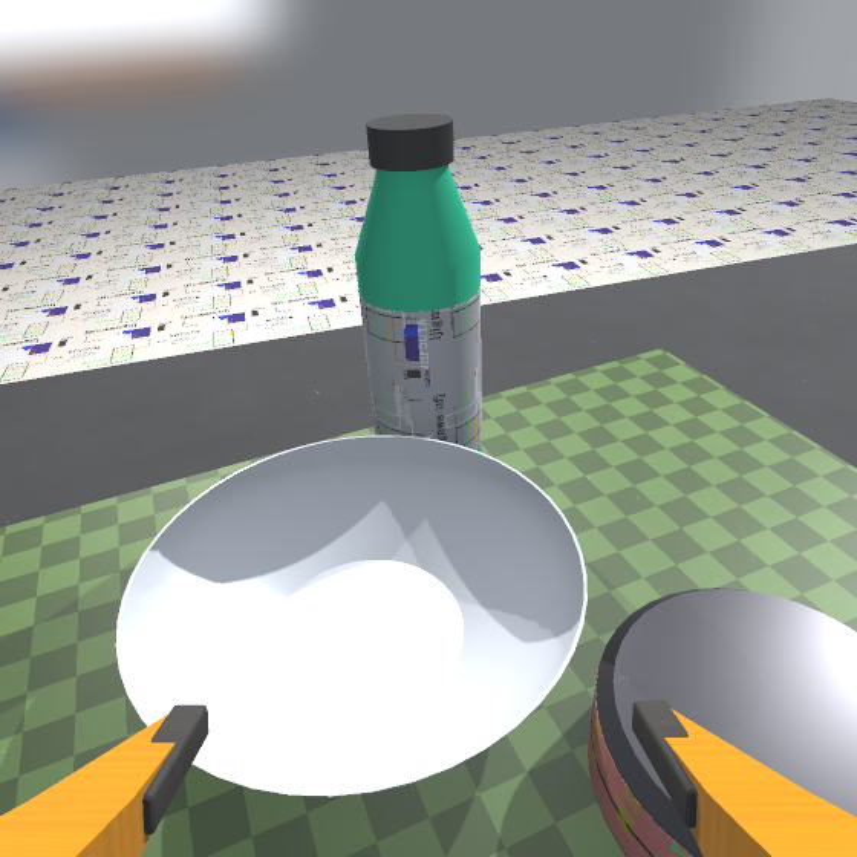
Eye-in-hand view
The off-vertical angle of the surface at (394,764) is 50 deg.
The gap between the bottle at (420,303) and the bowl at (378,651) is 0.5 cm.
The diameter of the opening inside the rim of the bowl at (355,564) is 14.2 cm.
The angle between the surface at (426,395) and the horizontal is 90 deg.
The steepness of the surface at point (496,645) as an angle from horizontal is 33 deg.
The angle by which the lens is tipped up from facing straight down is 56 deg.
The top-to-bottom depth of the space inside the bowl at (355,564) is 3.2 cm.
